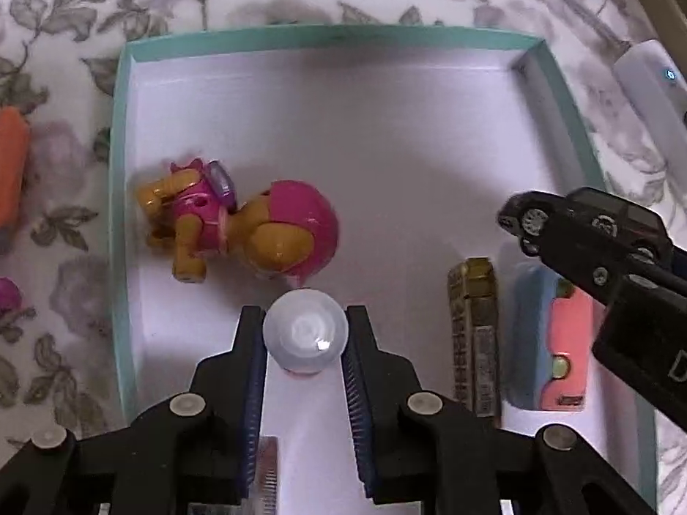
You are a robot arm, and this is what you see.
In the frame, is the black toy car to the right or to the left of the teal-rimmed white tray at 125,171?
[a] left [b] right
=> b
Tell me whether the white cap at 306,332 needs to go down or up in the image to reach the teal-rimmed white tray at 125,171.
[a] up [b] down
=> a
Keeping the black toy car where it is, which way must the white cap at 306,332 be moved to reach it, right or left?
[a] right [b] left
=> a
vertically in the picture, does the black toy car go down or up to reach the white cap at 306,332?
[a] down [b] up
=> a
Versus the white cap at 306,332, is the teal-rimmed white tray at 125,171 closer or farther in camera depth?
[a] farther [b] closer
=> a
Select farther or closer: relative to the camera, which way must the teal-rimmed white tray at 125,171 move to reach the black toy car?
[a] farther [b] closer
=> b
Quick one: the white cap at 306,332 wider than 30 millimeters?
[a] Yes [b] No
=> b
